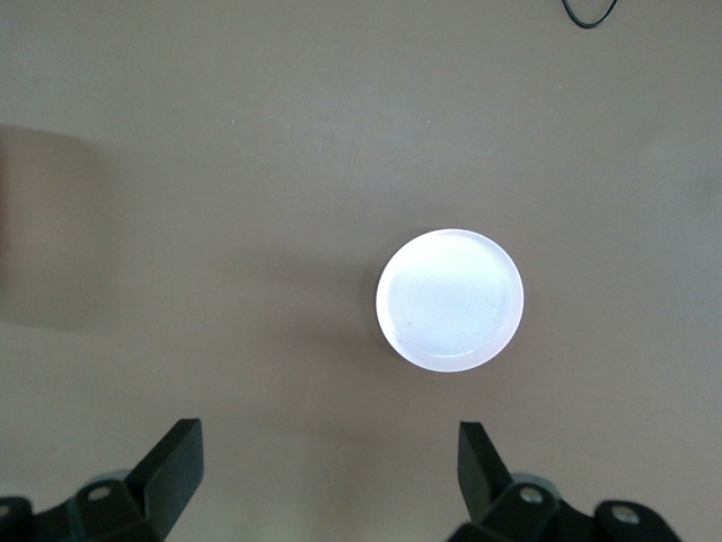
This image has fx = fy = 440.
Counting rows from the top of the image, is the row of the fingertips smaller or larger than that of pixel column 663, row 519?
The row number is smaller for the fingertips.
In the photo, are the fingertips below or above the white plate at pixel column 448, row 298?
In the photo, the fingertips are below the white plate at pixel column 448, row 298.
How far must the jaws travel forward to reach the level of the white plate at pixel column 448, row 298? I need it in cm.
That'd be 39.9 cm.
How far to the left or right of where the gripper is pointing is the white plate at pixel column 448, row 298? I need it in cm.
Just about 12.4 cm right.
